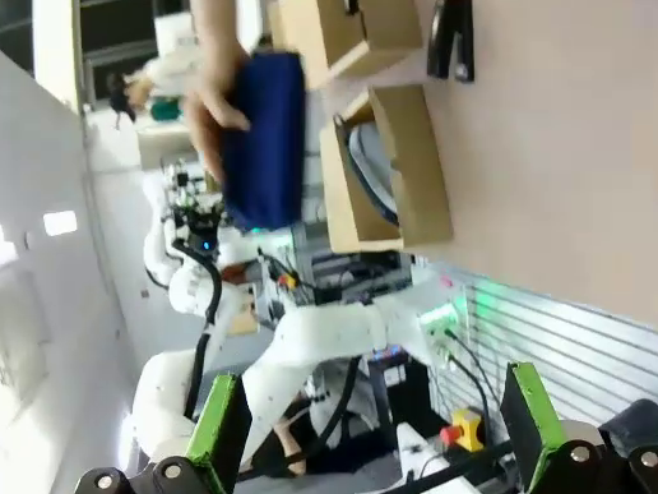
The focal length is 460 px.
the surface at x=614, y=238 depth estimate ... 384 mm
camera depth of the surface at x=367, y=458 ... 3064 mm
the surface at x=371, y=400 camera distance ... 3035 mm
the surface at x=585, y=272 depth from viewpoint ... 429 mm
measured distance the surface at x=607, y=102 to the surface at x=561, y=12 ... 104 mm
true distance the surface at x=585, y=272 to the surface at x=367, y=458 ... 3024 mm
sensor-to-surface at x=424, y=19 distance ... 614 mm
sensor-to-surface at x=561, y=12 distance ... 375 mm
